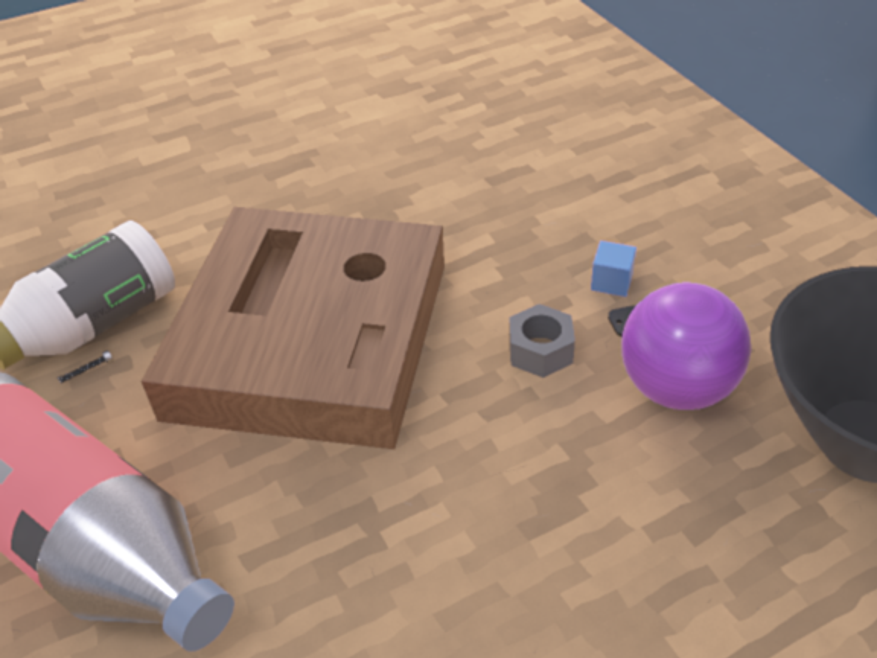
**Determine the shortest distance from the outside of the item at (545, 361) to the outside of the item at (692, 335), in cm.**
3.0

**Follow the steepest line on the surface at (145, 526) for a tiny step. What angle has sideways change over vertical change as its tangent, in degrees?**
54

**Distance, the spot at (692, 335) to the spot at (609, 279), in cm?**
12.0

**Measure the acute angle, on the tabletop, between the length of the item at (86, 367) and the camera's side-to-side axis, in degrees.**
37

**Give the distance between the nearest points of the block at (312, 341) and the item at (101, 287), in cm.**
2.1

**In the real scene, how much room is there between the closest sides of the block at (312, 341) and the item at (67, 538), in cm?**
4.2

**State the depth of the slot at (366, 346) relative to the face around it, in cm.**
0.4

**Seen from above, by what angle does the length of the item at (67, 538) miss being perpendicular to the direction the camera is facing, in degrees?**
39

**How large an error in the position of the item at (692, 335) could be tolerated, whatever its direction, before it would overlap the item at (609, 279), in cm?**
4.7

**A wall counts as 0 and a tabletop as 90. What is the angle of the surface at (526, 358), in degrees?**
1

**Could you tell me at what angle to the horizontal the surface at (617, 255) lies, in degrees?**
0

